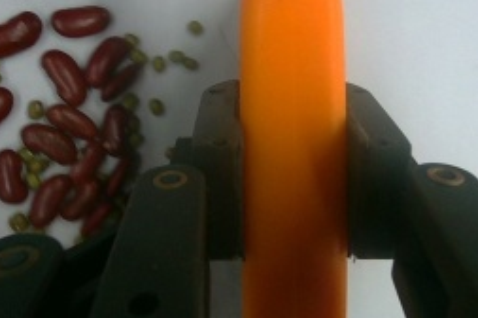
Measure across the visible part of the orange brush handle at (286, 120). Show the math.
Real span ≈ 1.7 cm
Opposite edges: (242, 121), (344, 120)
Apparent span = √((344 - 242)² + (121 - 120)²) = 102 px
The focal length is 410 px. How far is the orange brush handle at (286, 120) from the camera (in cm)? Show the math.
Distance = focal length · real span / apparent span = 410 · 1.7 / 102 = 6.8 cm
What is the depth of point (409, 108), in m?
0.20
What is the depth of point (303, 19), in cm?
6.8
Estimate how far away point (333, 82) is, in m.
0.07
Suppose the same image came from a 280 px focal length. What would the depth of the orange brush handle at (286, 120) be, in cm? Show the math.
Distance = focal length · real span / apparent span = 280 · 1.7 / 102 = 4.7 cm
